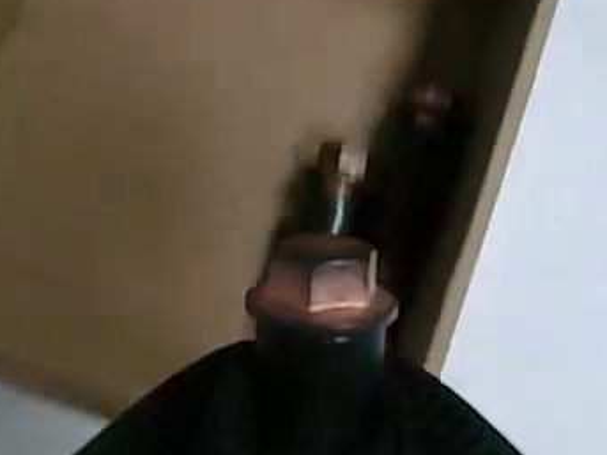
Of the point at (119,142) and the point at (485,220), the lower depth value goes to the point at (485,220).
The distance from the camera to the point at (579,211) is 0.238 metres.
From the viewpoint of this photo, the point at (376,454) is 0.126 metres away.
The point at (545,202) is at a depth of 0.239 metres.
